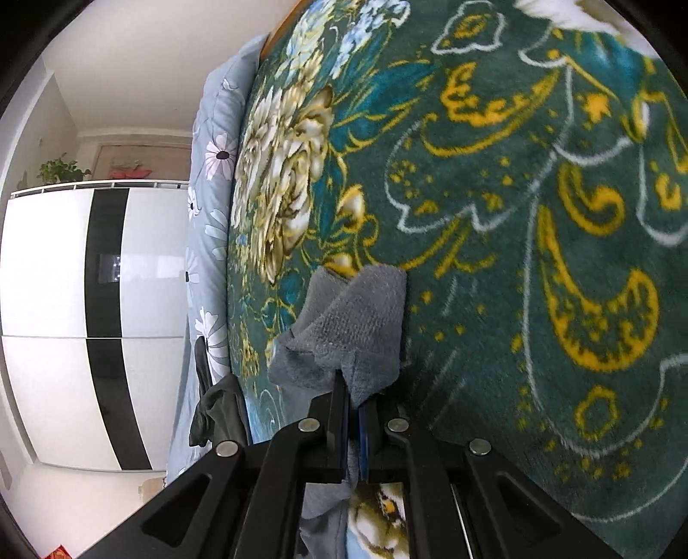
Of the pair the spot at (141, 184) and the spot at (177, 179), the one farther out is the spot at (177, 179).
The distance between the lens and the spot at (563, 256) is 67 millimeters.
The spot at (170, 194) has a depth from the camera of 1339 millimeters.
